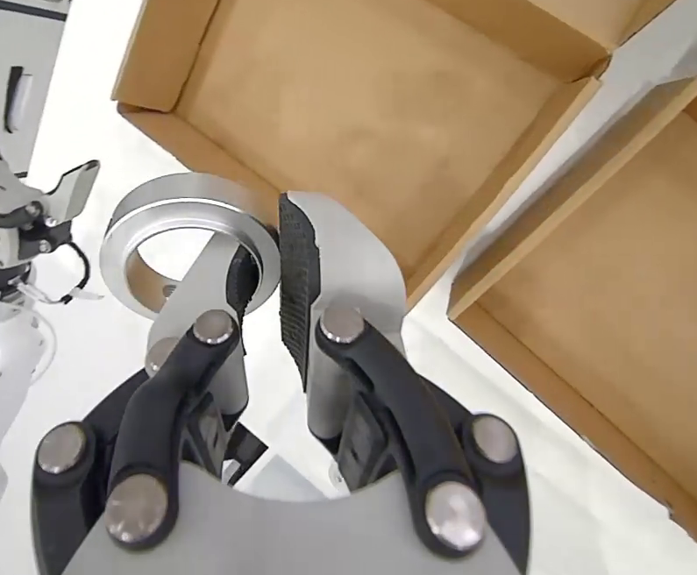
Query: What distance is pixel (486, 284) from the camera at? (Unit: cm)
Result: Looks like 30.3 centimetres.
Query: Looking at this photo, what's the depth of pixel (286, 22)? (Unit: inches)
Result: It's roughly 13.1 inches from the lens.
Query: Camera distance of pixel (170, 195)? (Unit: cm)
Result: Maybe 10.3 centimetres.
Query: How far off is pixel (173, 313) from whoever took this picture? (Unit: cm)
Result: I'd estimate 9.5 centimetres.
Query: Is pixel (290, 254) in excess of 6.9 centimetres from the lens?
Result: Yes
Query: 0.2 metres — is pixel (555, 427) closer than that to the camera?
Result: No
